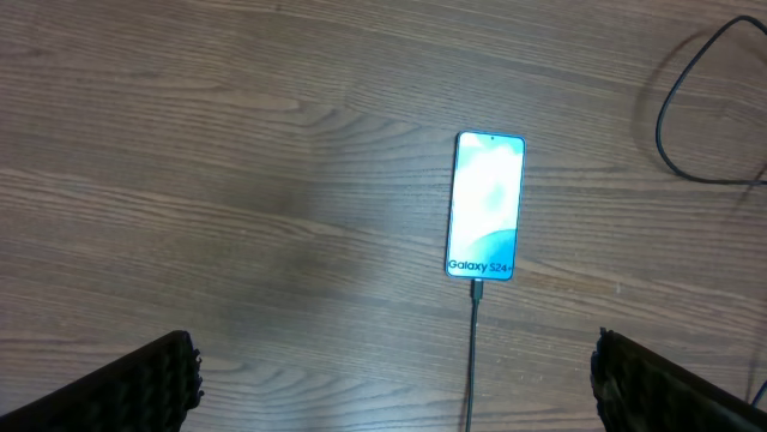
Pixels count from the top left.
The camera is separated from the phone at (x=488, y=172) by seventeen inches.
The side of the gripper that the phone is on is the right.
